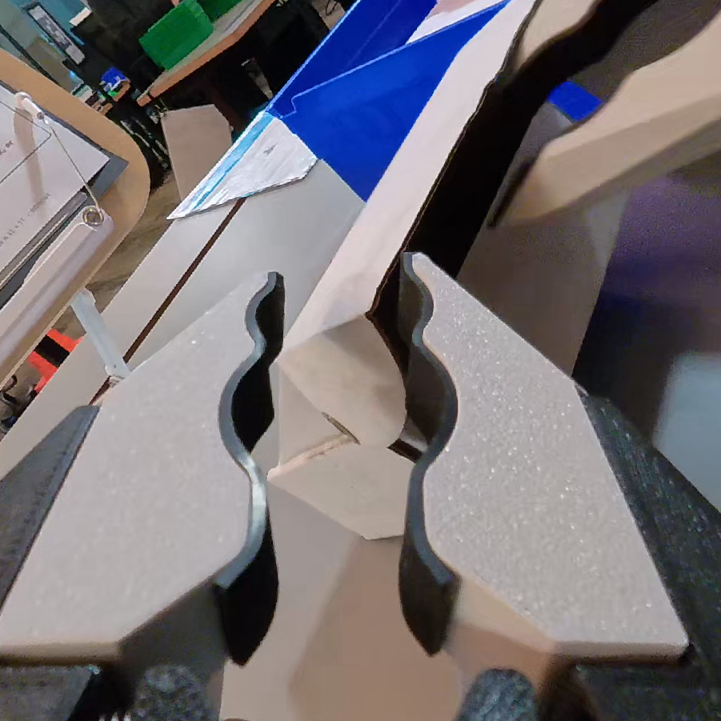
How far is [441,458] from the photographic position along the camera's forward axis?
0.086 metres

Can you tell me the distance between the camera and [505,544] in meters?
0.075

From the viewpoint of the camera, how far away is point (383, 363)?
146 millimetres

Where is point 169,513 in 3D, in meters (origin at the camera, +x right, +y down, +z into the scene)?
(-0.023, 0.018, 0.077)

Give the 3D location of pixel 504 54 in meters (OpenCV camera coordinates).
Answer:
(0.040, -0.086, 0.178)

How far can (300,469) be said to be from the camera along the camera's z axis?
21.9 centimetres

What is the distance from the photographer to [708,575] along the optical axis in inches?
2.84

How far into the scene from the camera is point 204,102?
2.799 metres

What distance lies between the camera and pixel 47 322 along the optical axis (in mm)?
355

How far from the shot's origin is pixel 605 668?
64mm

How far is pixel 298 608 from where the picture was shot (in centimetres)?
27.9

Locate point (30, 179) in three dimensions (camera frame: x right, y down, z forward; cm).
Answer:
(-19.2, -10.6, 36.5)
